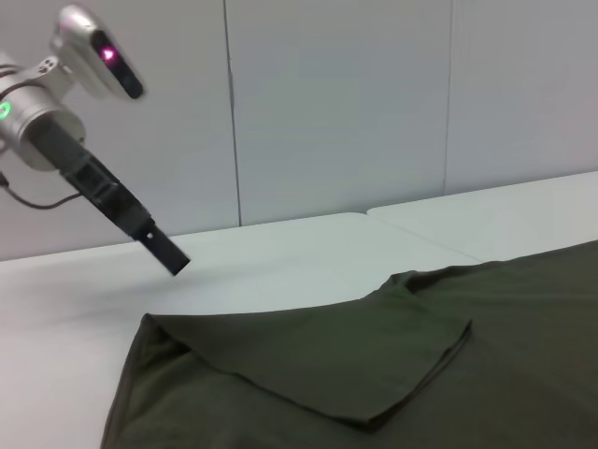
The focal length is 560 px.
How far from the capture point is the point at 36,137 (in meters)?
0.513

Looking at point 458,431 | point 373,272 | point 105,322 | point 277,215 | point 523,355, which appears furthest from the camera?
point 277,215

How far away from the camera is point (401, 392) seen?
1.390 feet

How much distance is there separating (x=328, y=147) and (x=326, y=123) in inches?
1.51

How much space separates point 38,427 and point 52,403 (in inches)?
1.22

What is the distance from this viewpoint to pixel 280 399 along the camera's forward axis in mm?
419

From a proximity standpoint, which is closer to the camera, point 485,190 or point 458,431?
point 458,431

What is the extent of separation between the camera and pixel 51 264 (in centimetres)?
73.8

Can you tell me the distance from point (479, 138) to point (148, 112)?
60.3 cm

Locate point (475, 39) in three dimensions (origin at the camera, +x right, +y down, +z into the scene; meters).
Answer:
(0.294, -0.320, 0.984)

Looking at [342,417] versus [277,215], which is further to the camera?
[277,215]

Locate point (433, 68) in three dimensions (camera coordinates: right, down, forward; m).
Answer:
(0.218, -0.266, 0.966)

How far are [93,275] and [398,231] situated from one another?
0.423m

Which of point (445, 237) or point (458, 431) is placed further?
point (445, 237)

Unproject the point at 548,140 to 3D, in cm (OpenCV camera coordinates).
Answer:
(47.9, -16.7, 112.4)

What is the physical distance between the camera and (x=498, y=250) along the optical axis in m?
0.739

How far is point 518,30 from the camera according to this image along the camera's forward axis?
3.327 ft

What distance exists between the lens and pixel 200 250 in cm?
78.1

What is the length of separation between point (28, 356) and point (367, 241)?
1.472 ft

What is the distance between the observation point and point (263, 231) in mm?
859

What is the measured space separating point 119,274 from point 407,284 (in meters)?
0.348

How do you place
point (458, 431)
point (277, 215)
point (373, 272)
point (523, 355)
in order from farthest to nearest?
point (277, 215) → point (373, 272) → point (523, 355) → point (458, 431)

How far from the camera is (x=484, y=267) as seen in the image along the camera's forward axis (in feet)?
2.187
